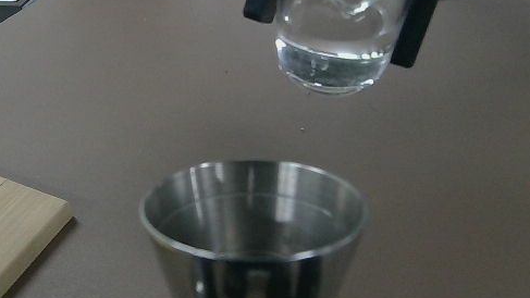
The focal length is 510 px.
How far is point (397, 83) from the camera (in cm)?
51.1
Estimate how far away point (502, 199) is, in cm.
37.8
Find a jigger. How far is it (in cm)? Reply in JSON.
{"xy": [256, 238], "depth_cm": 11.7}
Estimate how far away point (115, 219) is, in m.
0.389
